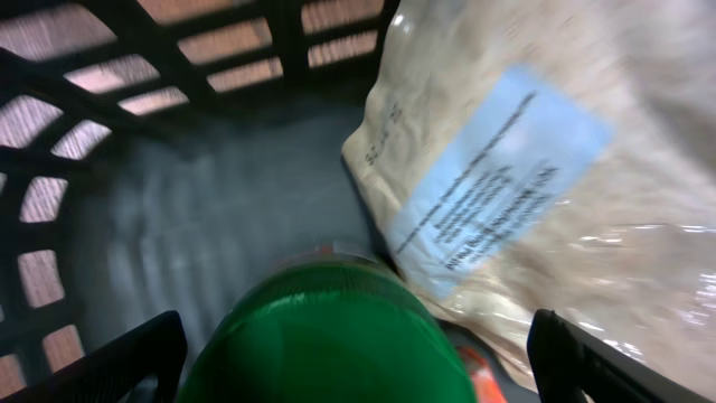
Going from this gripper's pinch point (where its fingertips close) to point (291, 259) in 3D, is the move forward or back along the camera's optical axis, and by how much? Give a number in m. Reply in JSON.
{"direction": "forward", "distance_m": 0.064}

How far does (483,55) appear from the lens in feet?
0.285

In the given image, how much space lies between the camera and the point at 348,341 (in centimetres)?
7.2

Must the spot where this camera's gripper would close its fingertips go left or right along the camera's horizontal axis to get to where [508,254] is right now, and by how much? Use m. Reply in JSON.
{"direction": "right", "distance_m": 0.044}

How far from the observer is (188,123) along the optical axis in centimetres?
14.7

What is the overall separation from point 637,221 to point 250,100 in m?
0.135

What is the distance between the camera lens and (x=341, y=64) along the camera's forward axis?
14.0cm

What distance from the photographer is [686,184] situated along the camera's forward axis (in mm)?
84

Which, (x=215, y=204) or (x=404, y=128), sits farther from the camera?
(x=215, y=204)

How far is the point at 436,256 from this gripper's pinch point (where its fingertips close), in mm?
36

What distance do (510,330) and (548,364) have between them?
3.8 cm

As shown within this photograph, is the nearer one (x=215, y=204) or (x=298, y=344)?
(x=298, y=344)

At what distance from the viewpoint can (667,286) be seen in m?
0.096

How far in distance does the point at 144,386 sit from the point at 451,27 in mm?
112

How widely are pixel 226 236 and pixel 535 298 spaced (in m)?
0.121

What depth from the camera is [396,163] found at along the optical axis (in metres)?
0.111

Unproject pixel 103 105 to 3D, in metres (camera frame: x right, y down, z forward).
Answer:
(-0.087, -0.033, 0.122)

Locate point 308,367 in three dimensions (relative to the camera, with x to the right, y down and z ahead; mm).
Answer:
(-10, 33, 72)

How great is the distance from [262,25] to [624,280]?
127 mm

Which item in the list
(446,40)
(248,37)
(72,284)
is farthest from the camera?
(72,284)

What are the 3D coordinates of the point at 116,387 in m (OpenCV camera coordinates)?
(-0.047, 0.036, 0.070)

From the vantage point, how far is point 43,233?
0.124 m

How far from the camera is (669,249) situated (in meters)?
0.092

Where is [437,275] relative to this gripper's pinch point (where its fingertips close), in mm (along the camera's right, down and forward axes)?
(27, -10, 22)

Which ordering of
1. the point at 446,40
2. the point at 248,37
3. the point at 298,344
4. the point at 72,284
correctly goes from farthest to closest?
1. the point at 72,284
2. the point at 248,37
3. the point at 446,40
4. the point at 298,344

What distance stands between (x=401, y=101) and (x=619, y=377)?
0.082 m

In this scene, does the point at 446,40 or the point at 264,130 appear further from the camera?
the point at 264,130
